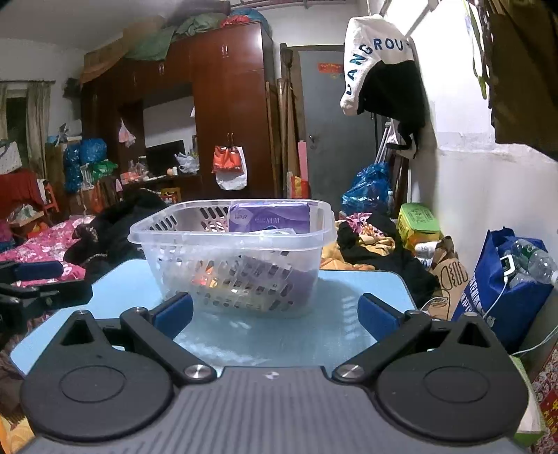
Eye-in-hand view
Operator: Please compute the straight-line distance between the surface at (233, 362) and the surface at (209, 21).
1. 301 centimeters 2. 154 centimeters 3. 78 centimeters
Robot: 1
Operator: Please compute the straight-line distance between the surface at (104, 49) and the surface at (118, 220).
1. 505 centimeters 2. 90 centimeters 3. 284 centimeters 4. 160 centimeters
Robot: 3
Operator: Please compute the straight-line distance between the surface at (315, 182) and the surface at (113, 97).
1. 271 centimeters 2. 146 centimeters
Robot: 1
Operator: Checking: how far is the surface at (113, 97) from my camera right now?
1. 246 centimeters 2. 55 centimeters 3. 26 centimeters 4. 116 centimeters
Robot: 1
